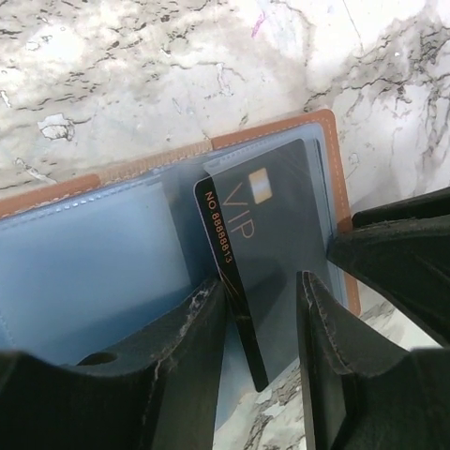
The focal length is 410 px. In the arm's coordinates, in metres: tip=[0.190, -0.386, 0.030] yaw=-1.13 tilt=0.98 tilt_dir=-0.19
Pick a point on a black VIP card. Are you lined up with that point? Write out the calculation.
Black VIP card: pixel (256, 199)
Where the gripper would land if lowered straight down: (256, 278)
Error right in the image ≈ 0.000 m
Error up in the image ≈ 0.030 m
Image right, in the arm's axes = (cos(yaw), sin(yaw)) = (cos(-1.13), sin(-1.13)) = (0.427, -0.904)
Image up, in the arm's axes = (-sin(yaw), cos(yaw)) = (0.904, 0.427)
Move = error right × image right + error up × image up = 0.000 × (0.427, -0.904) + 0.030 × (0.904, 0.427) = (0.027, 0.013) m
Target = tip + move = (0.190, -0.386) + (0.027, 0.013) = (0.217, -0.373) m
Distance to move = √(0.027² + 0.013²) = 0.030 m
Lined up (within 0.02 m)? 0.030 ≥ 0.02, so no
